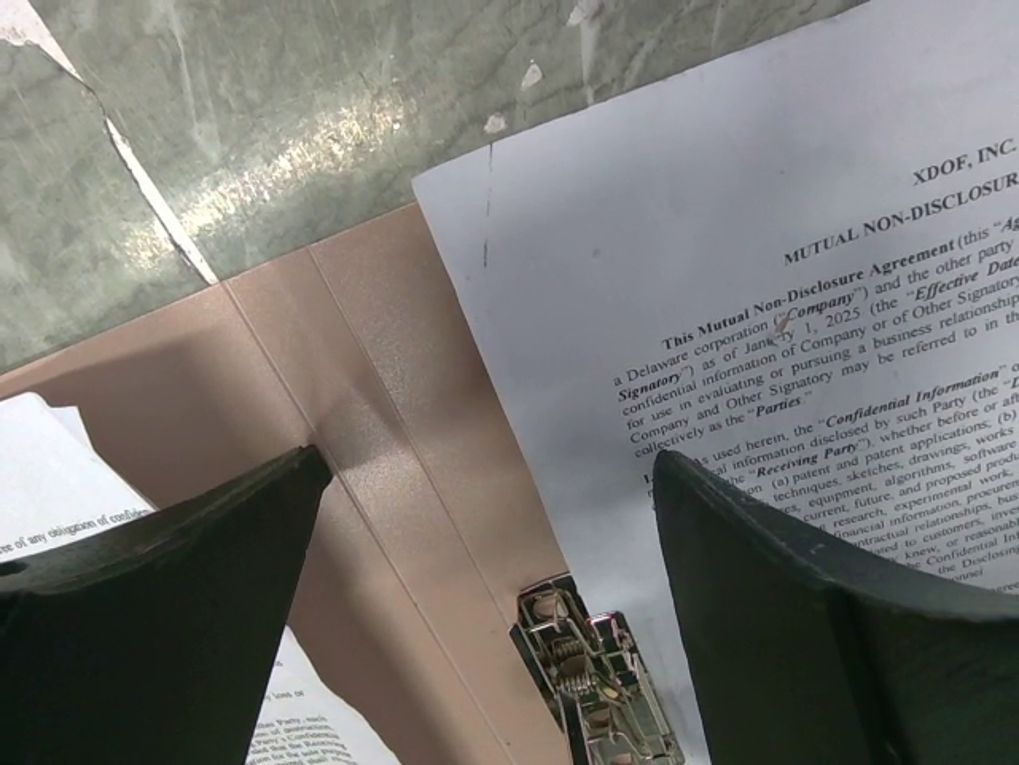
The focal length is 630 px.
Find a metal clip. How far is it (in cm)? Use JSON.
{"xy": [581, 657], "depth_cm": 17.5}
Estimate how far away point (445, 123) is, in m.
0.122
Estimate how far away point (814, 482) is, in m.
0.156
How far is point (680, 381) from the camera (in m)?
0.144
